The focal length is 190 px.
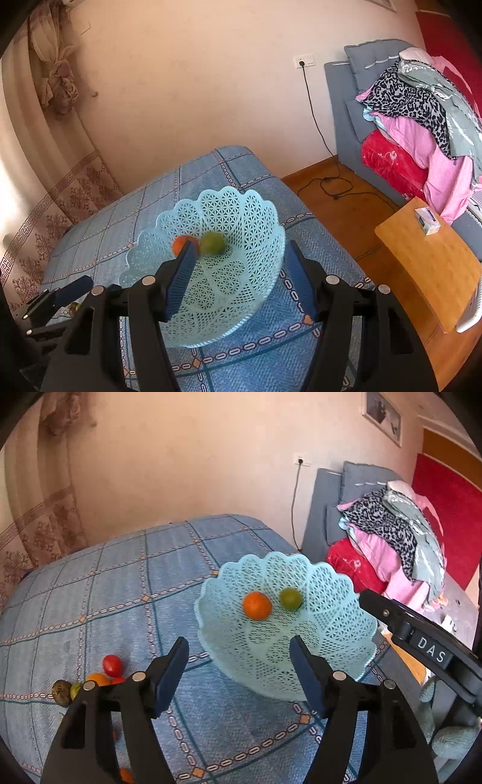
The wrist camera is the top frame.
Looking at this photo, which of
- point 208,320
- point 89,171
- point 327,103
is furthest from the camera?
point 327,103

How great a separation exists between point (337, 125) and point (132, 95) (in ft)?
4.87

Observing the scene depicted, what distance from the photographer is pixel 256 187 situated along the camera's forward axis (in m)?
0.33

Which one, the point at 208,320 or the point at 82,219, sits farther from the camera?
the point at 82,219

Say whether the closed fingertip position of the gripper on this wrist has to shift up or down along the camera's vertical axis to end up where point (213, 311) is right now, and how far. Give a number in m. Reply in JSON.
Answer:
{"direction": "down", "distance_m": 0.089}

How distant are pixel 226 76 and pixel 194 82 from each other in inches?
7.78

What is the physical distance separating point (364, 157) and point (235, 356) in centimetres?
135.6

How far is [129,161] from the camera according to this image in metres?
1.07

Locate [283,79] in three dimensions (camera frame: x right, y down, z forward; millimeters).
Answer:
(293, -787, 1033)

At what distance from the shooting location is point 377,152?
36.59 inches

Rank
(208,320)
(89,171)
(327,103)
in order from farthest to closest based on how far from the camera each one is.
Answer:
(327,103)
(89,171)
(208,320)

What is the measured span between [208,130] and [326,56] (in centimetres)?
106.0

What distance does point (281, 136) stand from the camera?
1.25 m

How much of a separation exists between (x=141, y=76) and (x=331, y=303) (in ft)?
4.09

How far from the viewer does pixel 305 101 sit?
1147 millimetres

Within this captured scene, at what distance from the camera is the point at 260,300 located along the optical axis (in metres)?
0.12

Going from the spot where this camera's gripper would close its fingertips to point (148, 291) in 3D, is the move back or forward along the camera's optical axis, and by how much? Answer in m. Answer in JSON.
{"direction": "back", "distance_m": 0.068}

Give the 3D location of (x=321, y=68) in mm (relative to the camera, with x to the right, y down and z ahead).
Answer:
(607, -947, 1020)

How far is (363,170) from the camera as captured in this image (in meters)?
1.17

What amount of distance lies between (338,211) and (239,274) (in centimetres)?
110.9

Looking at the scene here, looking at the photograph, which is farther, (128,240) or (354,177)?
(354,177)

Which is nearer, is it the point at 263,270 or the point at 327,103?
the point at 263,270

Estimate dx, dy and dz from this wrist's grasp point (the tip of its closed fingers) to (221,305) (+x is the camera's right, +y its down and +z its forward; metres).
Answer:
(-0.021, 0.081, 0.050)

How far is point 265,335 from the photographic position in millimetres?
142

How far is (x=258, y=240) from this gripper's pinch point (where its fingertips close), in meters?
0.09

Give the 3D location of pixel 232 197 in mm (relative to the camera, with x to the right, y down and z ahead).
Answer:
(-9, 0, 252)

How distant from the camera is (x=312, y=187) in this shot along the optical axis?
135.5cm
